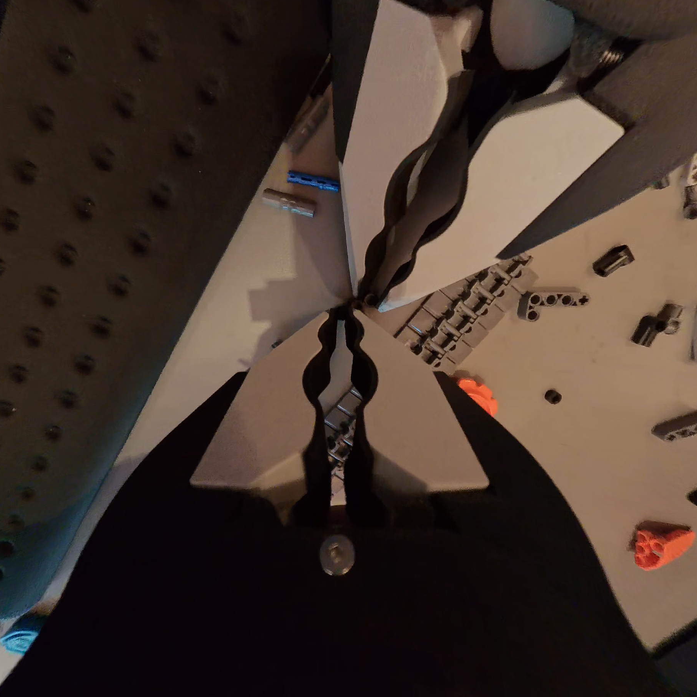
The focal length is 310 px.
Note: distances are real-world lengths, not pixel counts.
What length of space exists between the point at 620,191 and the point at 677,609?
0.338m

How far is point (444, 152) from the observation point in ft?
0.466

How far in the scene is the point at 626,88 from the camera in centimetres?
6.4

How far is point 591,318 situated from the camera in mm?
170

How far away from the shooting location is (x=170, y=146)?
0.385ft

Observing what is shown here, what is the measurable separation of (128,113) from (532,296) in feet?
0.632

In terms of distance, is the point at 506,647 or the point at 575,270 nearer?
the point at 506,647

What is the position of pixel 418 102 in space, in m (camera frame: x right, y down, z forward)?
(0.019, -0.066, 0.082)

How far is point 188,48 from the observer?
10.8 centimetres

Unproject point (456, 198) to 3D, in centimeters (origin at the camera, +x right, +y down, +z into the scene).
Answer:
(5.2, -7.2, 14.9)

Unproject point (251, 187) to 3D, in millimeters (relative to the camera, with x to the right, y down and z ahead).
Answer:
(-44, -72, 135)

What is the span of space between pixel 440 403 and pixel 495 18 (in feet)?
0.340

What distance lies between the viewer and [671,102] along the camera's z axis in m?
0.062

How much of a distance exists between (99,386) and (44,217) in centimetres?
7.7

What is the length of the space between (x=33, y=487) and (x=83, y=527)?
0.172 feet

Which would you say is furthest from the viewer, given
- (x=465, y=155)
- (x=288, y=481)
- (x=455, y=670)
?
(x=465, y=155)

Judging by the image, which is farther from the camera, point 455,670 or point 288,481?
point 288,481

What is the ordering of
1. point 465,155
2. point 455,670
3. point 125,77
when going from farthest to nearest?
point 465,155
point 125,77
point 455,670

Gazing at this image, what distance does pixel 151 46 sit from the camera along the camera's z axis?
4.23 inches

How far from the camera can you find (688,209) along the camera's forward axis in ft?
0.502

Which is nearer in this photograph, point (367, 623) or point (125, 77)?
point (367, 623)

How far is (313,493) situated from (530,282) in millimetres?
168

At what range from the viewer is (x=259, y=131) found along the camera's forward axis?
0.404ft
